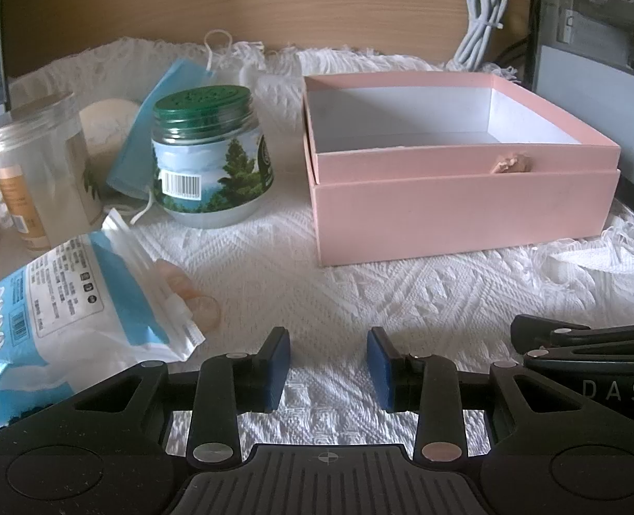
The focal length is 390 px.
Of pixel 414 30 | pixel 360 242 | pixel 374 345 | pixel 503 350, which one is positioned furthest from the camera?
pixel 414 30

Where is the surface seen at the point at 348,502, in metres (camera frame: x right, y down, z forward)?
(0.004, 0.036, 0.050)

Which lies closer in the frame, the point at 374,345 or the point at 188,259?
the point at 374,345

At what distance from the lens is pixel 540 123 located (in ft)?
0.886

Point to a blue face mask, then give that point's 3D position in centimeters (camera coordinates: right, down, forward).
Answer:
(137, 148), at (-13.6, -8.2, 26.6)

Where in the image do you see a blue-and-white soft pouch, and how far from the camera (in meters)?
[78,312], 0.127 meters

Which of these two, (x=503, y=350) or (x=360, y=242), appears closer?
(x=503, y=350)

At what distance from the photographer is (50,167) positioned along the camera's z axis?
198mm

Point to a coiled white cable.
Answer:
(482, 18)

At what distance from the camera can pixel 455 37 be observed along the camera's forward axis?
0.381 m

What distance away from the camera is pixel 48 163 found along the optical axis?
0.644 feet

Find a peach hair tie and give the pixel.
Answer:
(192,298)

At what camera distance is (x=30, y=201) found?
7.79 inches

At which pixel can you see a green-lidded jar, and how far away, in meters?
(212, 157), 0.218 meters

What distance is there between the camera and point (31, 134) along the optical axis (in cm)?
18.1

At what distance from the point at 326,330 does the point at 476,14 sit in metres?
0.383

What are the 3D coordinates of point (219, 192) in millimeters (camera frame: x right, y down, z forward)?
(-59, -39, 228)

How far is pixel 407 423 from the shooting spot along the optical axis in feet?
0.450

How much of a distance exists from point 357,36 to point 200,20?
0.175 metres

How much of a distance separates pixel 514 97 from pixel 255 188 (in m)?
0.248

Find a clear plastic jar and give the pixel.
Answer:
[40, 167]

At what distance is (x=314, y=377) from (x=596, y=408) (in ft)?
0.369

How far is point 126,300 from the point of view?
13.9cm
